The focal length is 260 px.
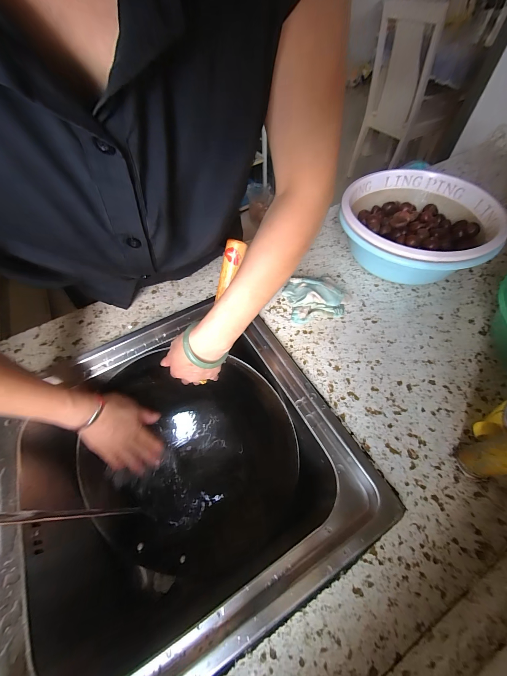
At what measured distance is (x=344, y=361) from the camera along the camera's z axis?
15.39 inches

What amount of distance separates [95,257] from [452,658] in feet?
1.480

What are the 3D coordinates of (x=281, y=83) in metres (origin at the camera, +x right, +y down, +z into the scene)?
(0.022, -0.198, 0.203)

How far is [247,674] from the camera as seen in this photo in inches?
8.98

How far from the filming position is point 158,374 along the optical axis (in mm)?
460

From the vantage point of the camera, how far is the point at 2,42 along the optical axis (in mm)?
116

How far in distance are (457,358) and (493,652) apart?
0.995 ft

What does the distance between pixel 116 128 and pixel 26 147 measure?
0.177 ft

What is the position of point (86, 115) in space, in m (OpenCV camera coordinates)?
(-0.096, -0.128, 0.150)

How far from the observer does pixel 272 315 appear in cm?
44.4

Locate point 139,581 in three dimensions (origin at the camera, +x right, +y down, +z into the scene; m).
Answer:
(-0.178, 0.380, 0.406)

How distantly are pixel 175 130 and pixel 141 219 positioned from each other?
7.1 centimetres

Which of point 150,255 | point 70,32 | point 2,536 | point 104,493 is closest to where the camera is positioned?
point 70,32

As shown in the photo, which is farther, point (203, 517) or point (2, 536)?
point (203, 517)

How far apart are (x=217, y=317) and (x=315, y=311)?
0.597 ft

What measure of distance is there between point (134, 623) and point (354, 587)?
0.320 metres

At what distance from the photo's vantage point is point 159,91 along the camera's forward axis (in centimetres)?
16.8

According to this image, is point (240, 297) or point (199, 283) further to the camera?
point (199, 283)

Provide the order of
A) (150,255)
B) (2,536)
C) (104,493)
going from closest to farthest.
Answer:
(150,255) < (2,536) < (104,493)

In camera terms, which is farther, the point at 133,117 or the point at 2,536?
the point at 2,536

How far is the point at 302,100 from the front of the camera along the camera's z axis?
21.0cm

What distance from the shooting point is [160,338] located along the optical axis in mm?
440

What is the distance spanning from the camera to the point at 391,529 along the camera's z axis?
279 mm
